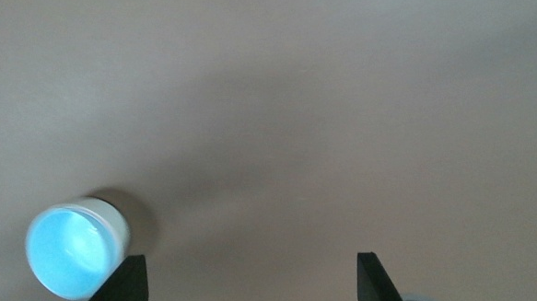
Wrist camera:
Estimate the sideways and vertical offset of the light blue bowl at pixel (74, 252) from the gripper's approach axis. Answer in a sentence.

Move 10.3 inches left and 5.7 inches down.

